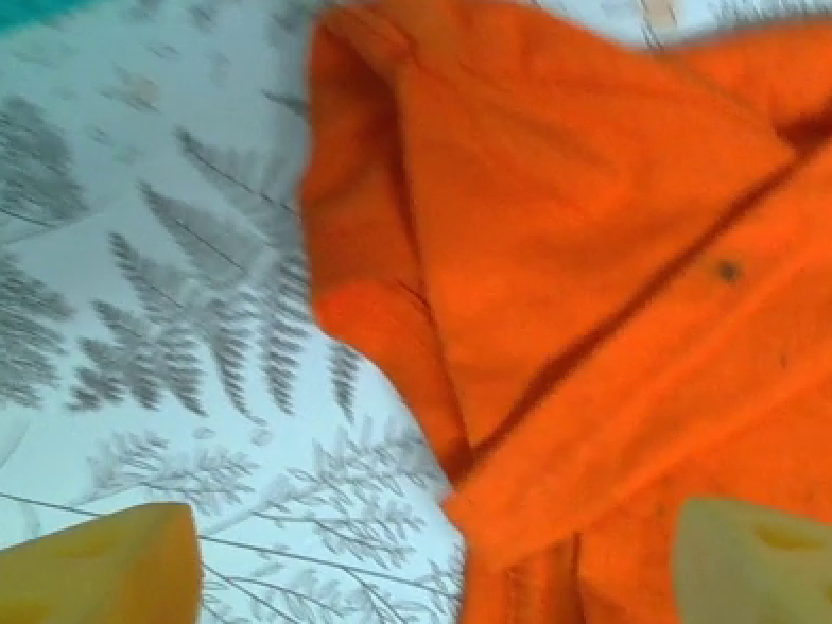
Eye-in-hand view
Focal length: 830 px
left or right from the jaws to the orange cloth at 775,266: right
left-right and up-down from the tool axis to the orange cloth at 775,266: right 9.7 cm / down 3.6 cm
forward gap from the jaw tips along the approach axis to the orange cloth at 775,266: 13.4 cm
